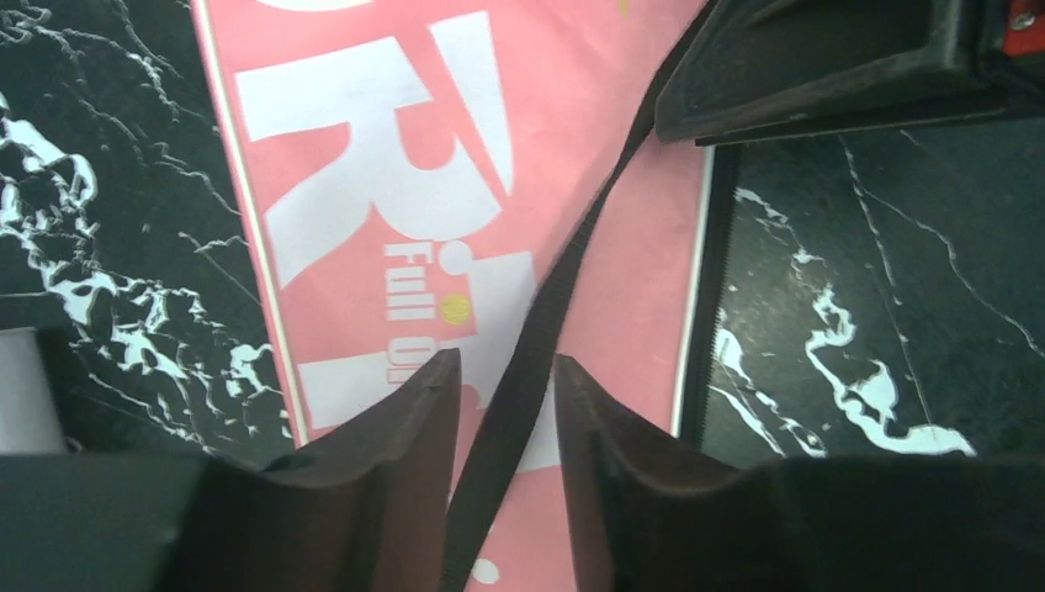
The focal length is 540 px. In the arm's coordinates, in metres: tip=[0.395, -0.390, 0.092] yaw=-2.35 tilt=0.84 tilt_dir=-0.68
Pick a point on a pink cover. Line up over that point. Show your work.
Pink cover: at (425, 117)
Spot straight below the gripper: (521, 342)
Gap right in the image ≈ -0.036 m
Gap up in the image ≈ 0.084 m
Image right, in the arm's axes = (cos(yaw), sin(yaw)) = (cos(-2.35), sin(-2.35)) = (-0.703, -0.711)
Image up, in the arm's axes = (-sin(yaw), cos(yaw)) = (0.711, -0.703)
Move = gap right * image right + gap up * image up = -0.036 * (-0.703, -0.711) + 0.084 * (0.711, -0.703) = (0.085, -0.033) m
Goal = tip + move = (0.395, -0.390) + (0.085, -0.033) = (0.480, -0.423) m
Length of the move = sqrt(0.085^2 + (-0.033)^2) = 0.091 m
Lined up before moving (within 0.02 m)? 0.091 >= 0.02, so no
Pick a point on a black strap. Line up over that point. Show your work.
Black strap: at (509, 419)
Spot straight below the gripper: (521, 342)
Gap right in the image ≈ -0.004 m
Gap up in the image ≈ -0.029 m
Image right, in the arm's axes = (cos(yaw), sin(yaw)) = (cos(-2.35), sin(-2.35)) = (-0.703, -0.711)
Image up, in the arm's axes = (-sin(yaw), cos(yaw)) = (0.711, -0.703)
Move = gap right * image right + gap up * image up = -0.004 * (-0.703, -0.711) + (-0.029) * (0.711, -0.703) = (-0.018, 0.023) m
Goal = tip + move = (0.395, -0.390) + (-0.018, 0.023) = (0.377, -0.367) m
Length of the move = sqrt((-0.018)^2 + 0.023^2) = 0.029 m
Lined up before moving (within 0.02 m)? 0.029 >= 0.02, so no
